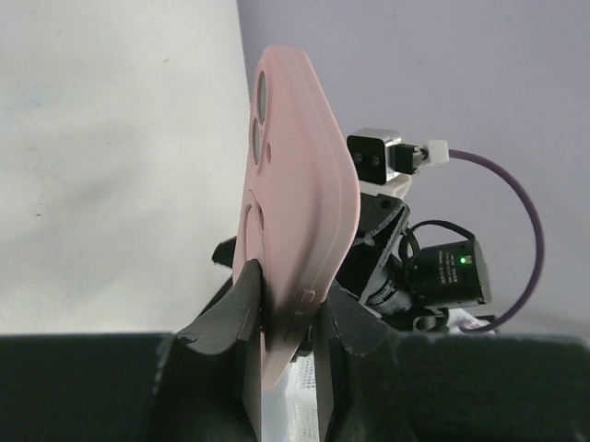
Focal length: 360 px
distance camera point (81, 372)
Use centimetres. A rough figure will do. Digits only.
3
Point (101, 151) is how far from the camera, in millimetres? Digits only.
356
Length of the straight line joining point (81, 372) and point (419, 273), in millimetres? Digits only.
306
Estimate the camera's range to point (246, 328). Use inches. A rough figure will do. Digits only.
3
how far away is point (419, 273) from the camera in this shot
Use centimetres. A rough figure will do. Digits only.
31
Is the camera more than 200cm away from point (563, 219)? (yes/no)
No
